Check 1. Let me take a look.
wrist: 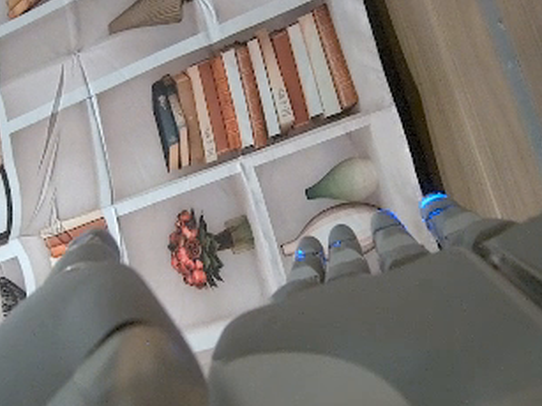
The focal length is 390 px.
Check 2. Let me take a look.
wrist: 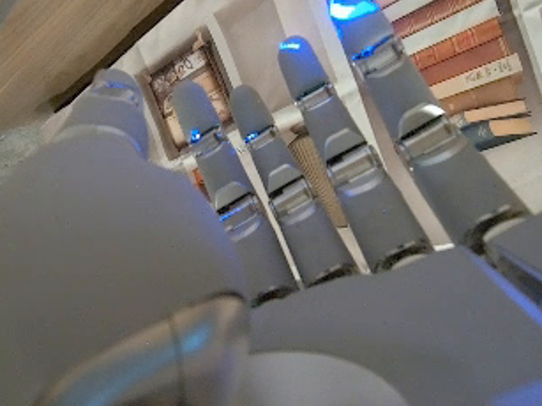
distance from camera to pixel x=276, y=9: 45.7 cm
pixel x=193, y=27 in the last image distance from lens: 52.7 cm
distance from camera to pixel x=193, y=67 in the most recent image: 55.2 cm
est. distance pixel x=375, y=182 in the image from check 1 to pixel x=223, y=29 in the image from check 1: 26.7 cm
